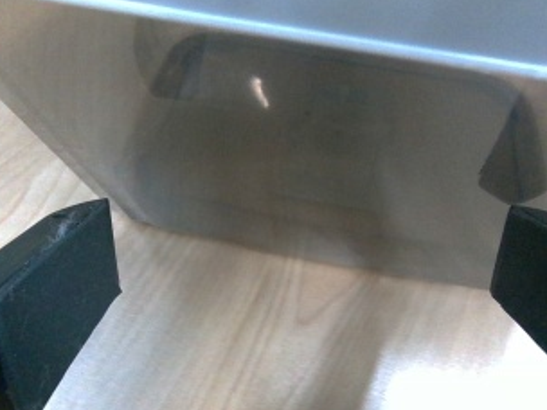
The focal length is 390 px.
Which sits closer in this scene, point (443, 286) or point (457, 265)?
point (457, 265)

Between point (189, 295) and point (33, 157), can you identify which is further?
point (33, 157)

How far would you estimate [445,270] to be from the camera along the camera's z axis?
0.14 meters

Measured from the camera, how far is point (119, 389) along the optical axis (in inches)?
5.24

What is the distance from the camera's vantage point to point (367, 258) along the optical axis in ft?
0.48

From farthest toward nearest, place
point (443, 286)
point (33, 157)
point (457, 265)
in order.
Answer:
1. point (33, 157)
2. point (443, 286)
3. point (457, 265)

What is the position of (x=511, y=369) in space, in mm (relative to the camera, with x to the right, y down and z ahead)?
(86, 60, 142)

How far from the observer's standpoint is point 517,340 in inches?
5.76

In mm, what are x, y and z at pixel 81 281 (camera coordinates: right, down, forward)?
(-36, 14, 73)

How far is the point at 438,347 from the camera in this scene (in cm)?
14.4

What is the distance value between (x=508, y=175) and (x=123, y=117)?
0.09 metres

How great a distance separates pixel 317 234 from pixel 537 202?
0.06m

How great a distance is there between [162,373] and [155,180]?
70 millimetres

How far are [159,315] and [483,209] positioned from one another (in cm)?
11.4

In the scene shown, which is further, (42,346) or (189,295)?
(189,295)

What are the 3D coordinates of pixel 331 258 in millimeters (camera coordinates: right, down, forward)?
(23, 21, 153)

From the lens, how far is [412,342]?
0.14m

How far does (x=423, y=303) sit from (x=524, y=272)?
79 millimetres

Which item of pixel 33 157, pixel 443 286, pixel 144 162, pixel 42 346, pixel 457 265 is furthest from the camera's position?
pixel 33 157

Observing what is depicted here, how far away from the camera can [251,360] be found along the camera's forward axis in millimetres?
140

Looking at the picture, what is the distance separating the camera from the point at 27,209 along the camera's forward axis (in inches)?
6.45

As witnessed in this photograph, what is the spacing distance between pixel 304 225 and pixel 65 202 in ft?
0.35

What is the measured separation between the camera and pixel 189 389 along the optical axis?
0.13 meters
